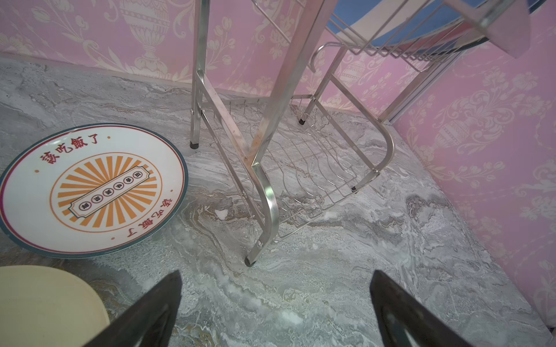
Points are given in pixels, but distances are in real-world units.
Query: How distant is the spot at pixel column 336, row 331 from the spot at pixel column 409, row 175?
Result: 0.532 m
Query: How far from the camera would you say the spot at pixel column 336, row 331 is?
Result: 0.293 m
Query: Would you say the spot at pixel column 221, row 322 lies more than 0.4 m from where the camera is? Answer yes or no.
Result: no
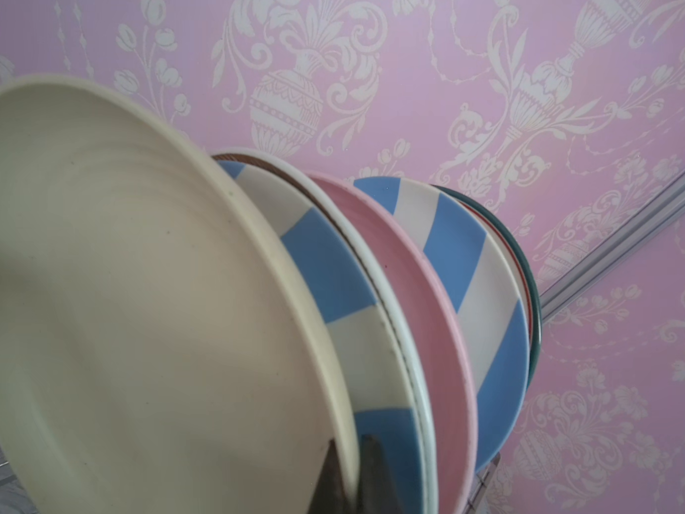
Query: How distant is the spot at pixel column 553, row 100 from the spot at pixel column 55, row 157?
Result: 0.510 m
Query: How far from the camera would you say the spot at pixel column 55, row 157 is?
Result: 0.112 m
Query: Would you say the spot at pixel column 553, row 100 lies more than 0.6 m from where the camera is? Answer yes or no.
Result: no
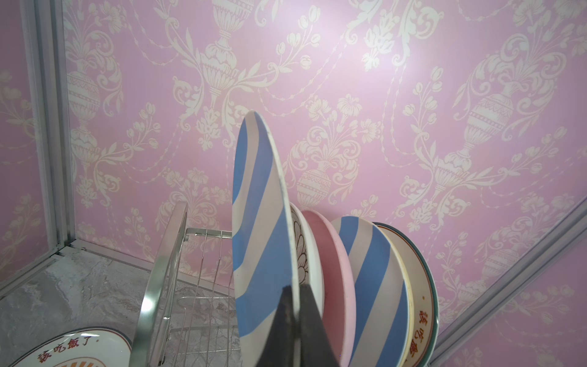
Query: How distant is the spot at pixel column 195, row 296 from the spot at pixel column 531, row 85?
Result: 0.893 m
Query: How far from the camera would you say the spot at pixel column 225, row 328 is?
Result: 0.537 m
Query: Would you say the spot at pixel column 79, row 107 lies more than 0.27 m from where the camera is? Answer yes or no.
Result: yes
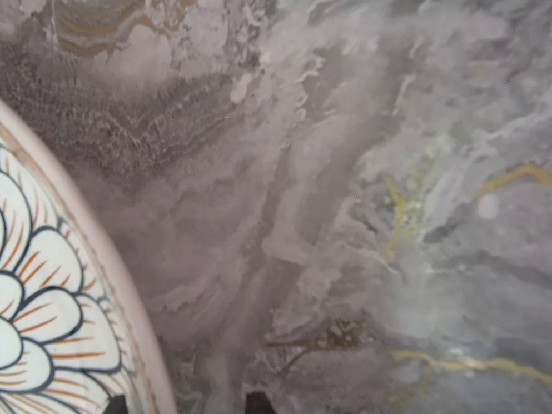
Query: How distant is the spot at pixel column 134, row 93 from the spot at pixel column 332, row 345?
Result: 0.085 m
Query: How far from the camera would you say the spot at pixel column 364, row 47 is?
Result: 0.098 m
Query: Would you say the spot at pixel column 332, row 345 lies more than 0.2 m from where the camera is? Answer yes or no.
Result: no
